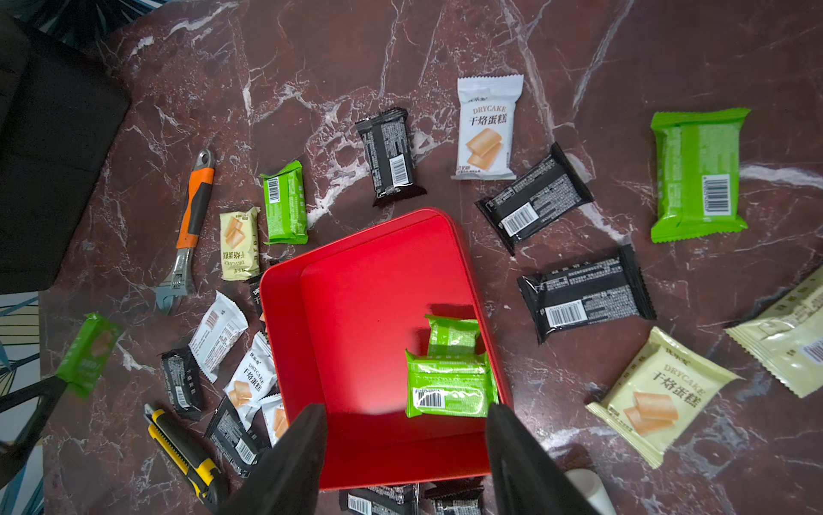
From the hand's current position, the red tray at (356, 312) is to the left.
In the gripper's forward direction, the gap from the tips to the red tray at (356, 312) measures 0.18 m.
